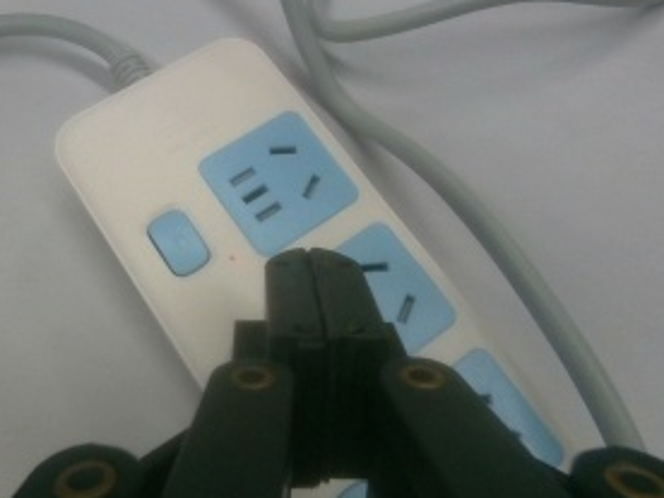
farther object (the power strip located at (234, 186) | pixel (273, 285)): power strip located at (234, 186)
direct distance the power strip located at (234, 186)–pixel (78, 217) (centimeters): 5.9
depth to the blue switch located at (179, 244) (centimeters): 13.6
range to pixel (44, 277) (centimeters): 15.4
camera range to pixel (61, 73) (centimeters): 17.7
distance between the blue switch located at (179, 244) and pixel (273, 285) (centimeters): 5.4
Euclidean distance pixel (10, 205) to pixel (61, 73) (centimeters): 5.3
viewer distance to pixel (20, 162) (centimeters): 16.4
